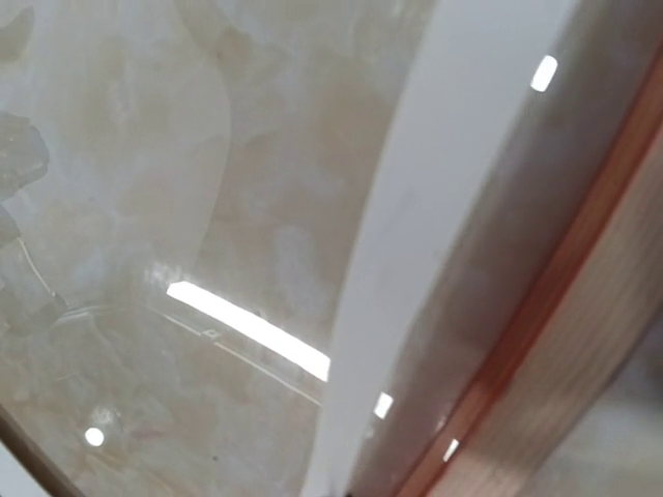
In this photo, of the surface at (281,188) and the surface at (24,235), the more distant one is the surface at (24,235).
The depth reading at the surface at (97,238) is 6.8 in.
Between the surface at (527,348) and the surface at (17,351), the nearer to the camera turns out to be the surface at (527,348).
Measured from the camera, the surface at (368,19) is 4.5 in away.
